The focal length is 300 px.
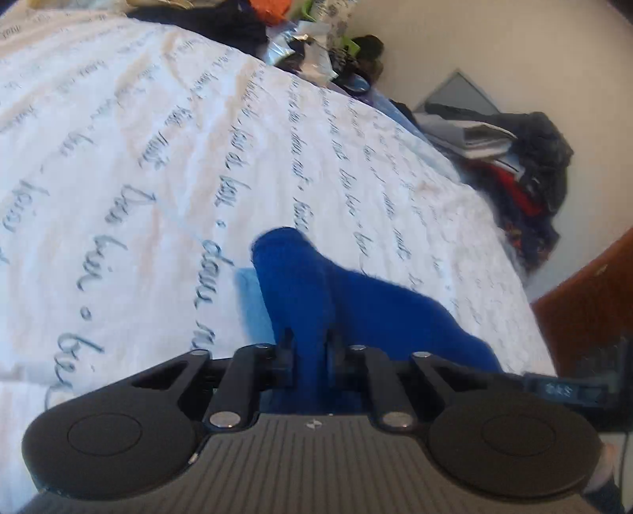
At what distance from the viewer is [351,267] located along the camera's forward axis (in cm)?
23.0

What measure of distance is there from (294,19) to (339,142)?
205.2 cm

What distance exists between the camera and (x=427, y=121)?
5.184 ft

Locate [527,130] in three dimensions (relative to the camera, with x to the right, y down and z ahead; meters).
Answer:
(1.204, -0.749, 1.185)

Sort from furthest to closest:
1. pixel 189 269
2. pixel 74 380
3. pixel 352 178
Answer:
pixel 352 178
pixel 189 269
pixel 74 380

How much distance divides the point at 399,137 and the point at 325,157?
1.164 feet

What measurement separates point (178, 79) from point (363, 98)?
2.116 feet

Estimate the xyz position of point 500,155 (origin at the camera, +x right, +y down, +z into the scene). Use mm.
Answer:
(1024, -594, 1279)

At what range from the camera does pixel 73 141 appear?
137 millimetres

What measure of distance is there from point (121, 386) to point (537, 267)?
206.0cm

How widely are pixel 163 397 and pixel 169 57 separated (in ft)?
1.265

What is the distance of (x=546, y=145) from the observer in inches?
45.73

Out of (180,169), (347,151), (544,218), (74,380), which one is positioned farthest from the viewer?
(544,218)

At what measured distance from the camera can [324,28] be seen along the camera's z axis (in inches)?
20.84

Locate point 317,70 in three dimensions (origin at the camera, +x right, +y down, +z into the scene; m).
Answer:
(0.012, -0.456, 0.579)

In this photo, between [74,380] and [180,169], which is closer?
[74,380]

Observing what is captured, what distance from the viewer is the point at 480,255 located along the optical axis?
0.469 metres

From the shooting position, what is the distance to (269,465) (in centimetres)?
4.6

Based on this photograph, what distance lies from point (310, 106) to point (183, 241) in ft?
1.108

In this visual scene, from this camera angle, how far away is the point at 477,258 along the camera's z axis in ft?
1.458

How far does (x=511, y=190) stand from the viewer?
1.285m

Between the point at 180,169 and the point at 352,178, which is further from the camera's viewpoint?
the point at 352,178

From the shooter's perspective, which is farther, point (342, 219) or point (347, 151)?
point (347, 151)
